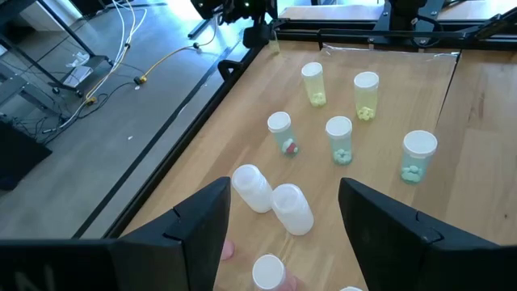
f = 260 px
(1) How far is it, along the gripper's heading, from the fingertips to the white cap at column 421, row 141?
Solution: 125 millimetres
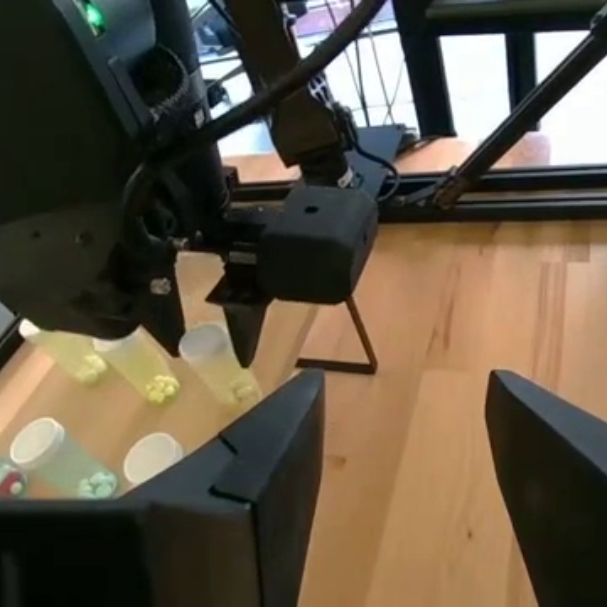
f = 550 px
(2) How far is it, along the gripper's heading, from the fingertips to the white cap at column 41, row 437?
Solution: 144 millimetres
